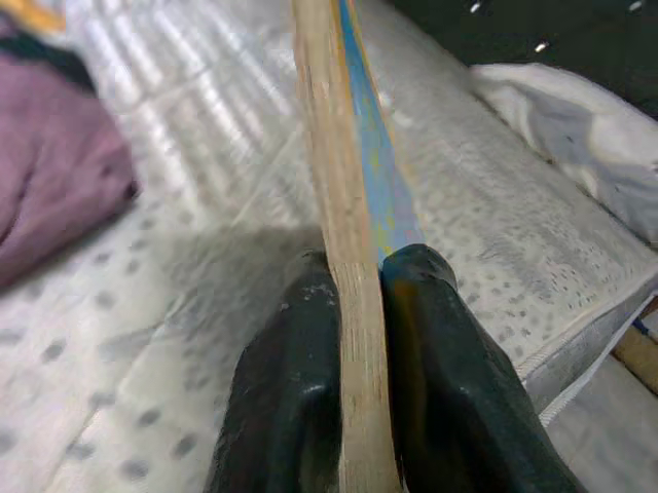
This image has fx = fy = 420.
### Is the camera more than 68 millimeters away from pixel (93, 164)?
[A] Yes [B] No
A

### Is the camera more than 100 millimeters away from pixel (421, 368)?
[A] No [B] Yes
A

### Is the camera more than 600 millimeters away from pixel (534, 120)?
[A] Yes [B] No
A

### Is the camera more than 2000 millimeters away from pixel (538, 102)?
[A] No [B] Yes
A

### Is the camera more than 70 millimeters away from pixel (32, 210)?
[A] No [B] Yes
B

